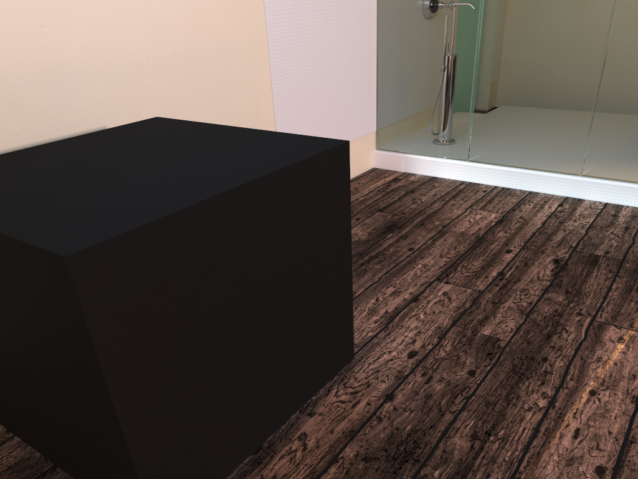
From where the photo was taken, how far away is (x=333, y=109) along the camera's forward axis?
3366 mm

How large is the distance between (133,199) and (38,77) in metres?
1.07

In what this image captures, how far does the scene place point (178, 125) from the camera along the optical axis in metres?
1.80

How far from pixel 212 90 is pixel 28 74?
85 centimetres

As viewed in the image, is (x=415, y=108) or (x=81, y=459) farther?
(x=415, y=108)

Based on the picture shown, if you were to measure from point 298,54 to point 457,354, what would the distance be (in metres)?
1.88

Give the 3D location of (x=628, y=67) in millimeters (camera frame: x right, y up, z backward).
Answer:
(1590, 997, -2832)

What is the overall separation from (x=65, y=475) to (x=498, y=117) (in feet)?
9.58

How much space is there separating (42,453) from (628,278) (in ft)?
7.51

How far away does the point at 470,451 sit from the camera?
1.54m

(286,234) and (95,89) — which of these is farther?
(95,89)

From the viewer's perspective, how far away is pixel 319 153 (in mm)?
1422

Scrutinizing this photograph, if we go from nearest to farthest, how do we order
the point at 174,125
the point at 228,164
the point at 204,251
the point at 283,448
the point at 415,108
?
the point at 204,251 → the point at 228,164 → the point at 283,448 → the point at 174,125 → the point at 415,108

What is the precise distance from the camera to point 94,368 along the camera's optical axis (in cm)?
106

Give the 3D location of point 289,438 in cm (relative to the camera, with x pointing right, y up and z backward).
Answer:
(-9, -51, -161)

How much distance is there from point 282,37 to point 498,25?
4.08 feet

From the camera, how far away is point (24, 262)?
101 centimetres

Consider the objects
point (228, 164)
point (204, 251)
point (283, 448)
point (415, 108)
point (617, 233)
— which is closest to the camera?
point (204, 251)

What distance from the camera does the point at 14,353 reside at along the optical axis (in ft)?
4.25

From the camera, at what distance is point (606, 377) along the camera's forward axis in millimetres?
1783

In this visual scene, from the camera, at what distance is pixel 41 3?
72.9 inches

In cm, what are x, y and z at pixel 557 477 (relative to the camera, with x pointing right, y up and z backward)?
(63, -57, -145)

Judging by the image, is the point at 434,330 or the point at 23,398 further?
the point at 434,330
